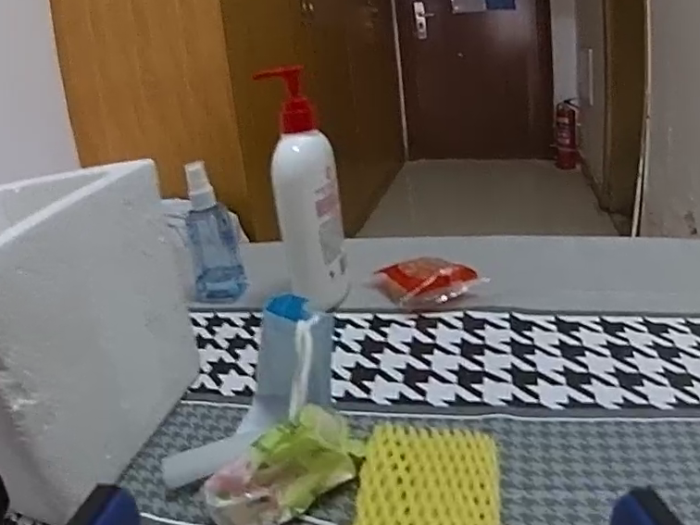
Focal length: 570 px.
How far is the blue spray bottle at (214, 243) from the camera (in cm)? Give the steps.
Physical span ≈ 12.3 cm
Edge pixels: (205, 167), (222, 301)
Apparent span = √((222 − 205)² + (301 − 167)²) = 135 px
Distance = focal length × physical span / apparent span = 570 × 12.3 / 135 = 51.9 cm
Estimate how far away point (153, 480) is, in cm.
31.1
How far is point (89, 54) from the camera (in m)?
1.407
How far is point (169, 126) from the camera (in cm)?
148.9
